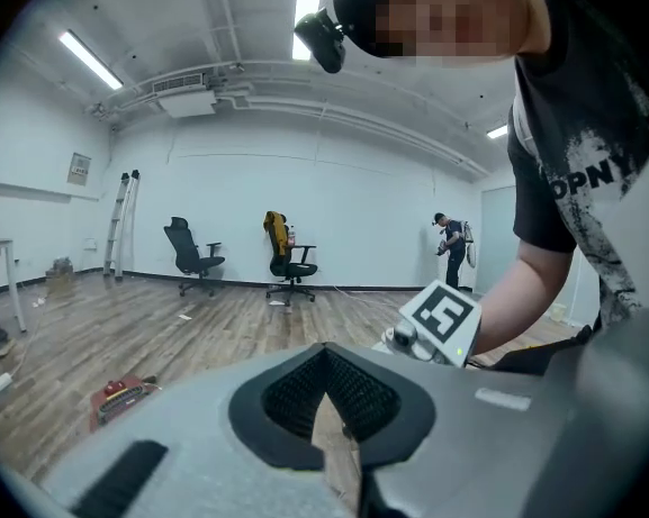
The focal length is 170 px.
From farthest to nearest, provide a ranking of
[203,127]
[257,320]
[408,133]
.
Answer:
1. [408,133]
2. [203,127]
3. [257,320]

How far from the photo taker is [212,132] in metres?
2.169

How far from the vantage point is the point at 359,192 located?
2.815 metres

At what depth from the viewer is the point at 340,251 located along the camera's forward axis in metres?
2.867

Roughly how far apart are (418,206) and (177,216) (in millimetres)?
4438

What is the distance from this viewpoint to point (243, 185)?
2.442 m

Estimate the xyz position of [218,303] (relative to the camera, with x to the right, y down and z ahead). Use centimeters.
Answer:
(-123.2, 52.3, 173.8)

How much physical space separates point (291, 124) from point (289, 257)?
2.314 metres

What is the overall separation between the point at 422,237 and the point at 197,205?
417.1cm

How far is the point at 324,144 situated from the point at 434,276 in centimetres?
347.0

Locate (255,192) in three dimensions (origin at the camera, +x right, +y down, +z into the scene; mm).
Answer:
(-1092, -1070, 2498)

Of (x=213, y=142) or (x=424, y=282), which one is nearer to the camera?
(x=213, y=142)

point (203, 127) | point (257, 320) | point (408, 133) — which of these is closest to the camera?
point (257, 320)

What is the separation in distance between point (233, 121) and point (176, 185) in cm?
146.6

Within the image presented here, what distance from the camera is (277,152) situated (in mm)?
2465

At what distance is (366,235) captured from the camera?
9.585 ft

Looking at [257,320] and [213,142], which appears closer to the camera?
[257,320]

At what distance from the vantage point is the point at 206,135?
7.080 feet

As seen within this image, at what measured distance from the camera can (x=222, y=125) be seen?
218.7 centimetres

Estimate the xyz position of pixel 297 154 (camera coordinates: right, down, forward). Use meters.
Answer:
(-0.439, -1.739, 2.536)

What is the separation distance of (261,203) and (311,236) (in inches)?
37.86

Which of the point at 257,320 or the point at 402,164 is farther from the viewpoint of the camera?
the point at 402,164

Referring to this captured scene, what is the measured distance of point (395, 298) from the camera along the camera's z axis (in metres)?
2.110
